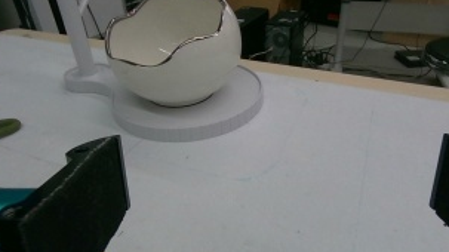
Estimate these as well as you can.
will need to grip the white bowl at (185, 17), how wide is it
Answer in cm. 12.2
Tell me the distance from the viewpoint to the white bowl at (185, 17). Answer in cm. 35.4
